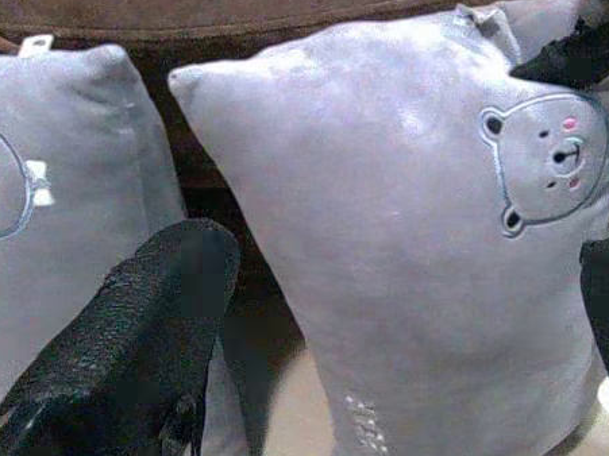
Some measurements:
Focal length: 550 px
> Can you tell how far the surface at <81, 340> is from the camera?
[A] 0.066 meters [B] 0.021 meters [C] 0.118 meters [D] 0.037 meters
[A] 0.066 meters
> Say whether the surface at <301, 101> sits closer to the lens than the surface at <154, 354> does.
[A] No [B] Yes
[A] No
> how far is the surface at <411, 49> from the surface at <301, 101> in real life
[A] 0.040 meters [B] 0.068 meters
[B] 0.068 meters
